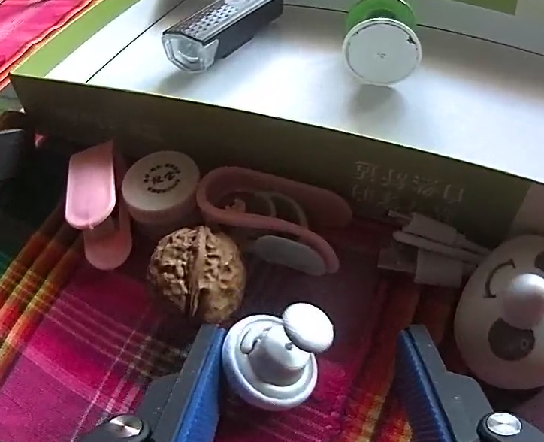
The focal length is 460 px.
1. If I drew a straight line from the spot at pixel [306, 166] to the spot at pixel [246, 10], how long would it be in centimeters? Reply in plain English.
distance from the spot at pixel [306, 166] to the spot at pixel [246, 10] is roughly 11.2 centimetres
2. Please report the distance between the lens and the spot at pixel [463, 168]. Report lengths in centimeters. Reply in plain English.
In this image, the depth of the spot at pixel [463, 168] is roughly 11.7 centimetres.
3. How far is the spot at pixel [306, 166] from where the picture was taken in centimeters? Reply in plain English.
Along the camera's viewing axis, the spot at pixel [306, 166] is 13.9 centimetres out.
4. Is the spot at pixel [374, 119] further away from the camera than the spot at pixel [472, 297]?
Yes
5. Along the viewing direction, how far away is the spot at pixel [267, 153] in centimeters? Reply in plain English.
The distance from the camera to the spot at pixel [267, 153] is 14.1 centimetres.
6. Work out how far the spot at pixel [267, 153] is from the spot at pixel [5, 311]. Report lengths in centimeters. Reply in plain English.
Straight-line distance, the spot at pixel [267, 153] to the spot at pixel [5, 311]: 10.6 centimetres.
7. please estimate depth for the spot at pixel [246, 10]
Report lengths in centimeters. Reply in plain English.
In this image, the depth of the spot at pixel [246, 10] is roughly 20.8 centimetres.
